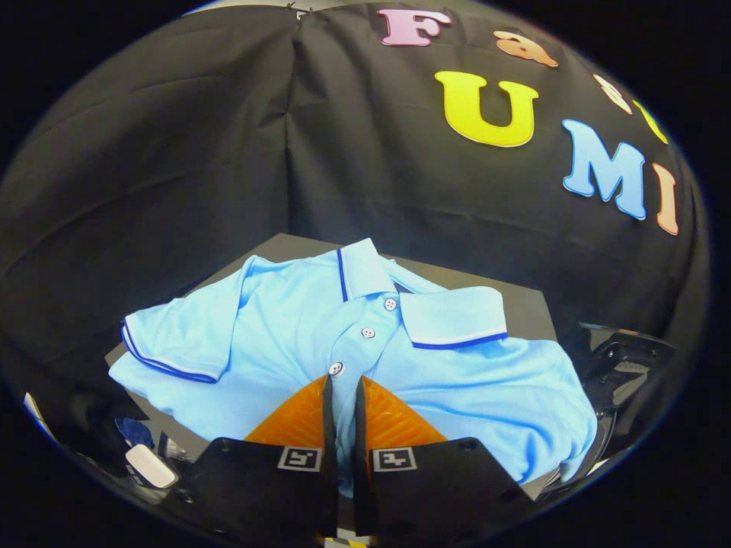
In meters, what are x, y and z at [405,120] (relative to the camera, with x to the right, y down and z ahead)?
(0.125, -0.520, 0.597)

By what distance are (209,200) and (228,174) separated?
99mm

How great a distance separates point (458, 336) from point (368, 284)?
9.5cm

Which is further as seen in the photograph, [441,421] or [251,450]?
[441,421]

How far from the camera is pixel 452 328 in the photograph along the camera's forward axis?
0.178 m

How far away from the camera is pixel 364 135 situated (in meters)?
0.640

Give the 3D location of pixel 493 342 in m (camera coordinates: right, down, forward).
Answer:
(0.100, 0.059, 0.168)

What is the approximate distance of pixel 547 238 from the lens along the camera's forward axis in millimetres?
627

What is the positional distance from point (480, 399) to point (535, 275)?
0.770 meters

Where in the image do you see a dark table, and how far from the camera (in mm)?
(525, 304), 240 mm

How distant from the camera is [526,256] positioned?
2.251 feet

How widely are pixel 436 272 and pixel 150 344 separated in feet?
1.036

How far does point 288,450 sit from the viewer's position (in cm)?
5.9

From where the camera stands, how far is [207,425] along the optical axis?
102 millimetres

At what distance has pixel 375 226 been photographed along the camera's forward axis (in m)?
0.804

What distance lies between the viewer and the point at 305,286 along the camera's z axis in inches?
9.03

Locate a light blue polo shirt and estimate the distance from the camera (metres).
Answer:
(282, 336), 0.175 metres

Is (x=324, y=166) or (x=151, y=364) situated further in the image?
(x=324, y=166)

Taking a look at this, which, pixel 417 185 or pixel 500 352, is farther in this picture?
pixel 417 185
